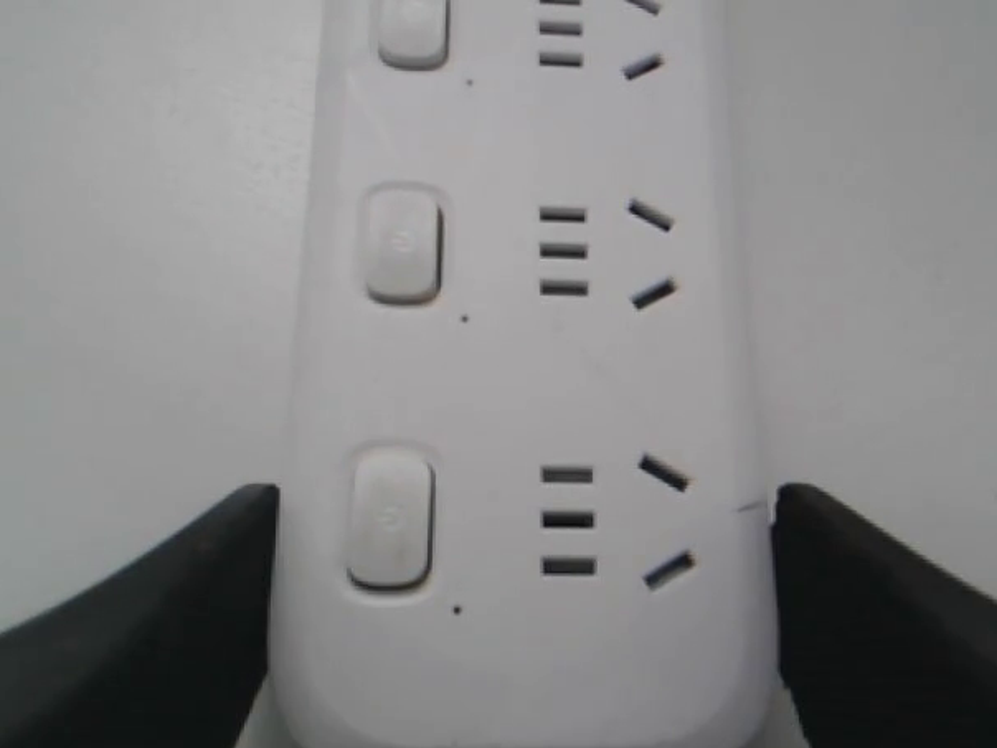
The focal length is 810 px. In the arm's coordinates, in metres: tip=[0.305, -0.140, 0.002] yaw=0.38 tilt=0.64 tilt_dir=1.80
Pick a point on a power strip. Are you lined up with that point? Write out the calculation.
Power strip: at (527, 415)
Going straight down, the gripper lands at: (535, 576)
Offset right in the image ≈ -0.002 m
Offset up in the image ≈ 0.022 m
Image right, in the arm's axes = (cos(yaw), sin(yaw)) = (cos(0.38), sin(0.38)) = (0.929, 0.371)
Image up, in the arm's axes = (-sin(yaw), cos(yaw)) = (-0.371, 0.929)
Move = offset right · image right + offset up · image up = -0.002 · (0.929, 0.371) + 0.022 · (-0.371, 0.929) = (-0.010, 0.020) m
Target = tip + move = (0.305, -0.140) + (-0.010, 0.020) = (0.295, -0.120) m
Length of the move = √((-0.010)² + 0.020²) = 0.022 m
Lined up (within 0.02 m)? 0.022 ≥ 0.02, so no
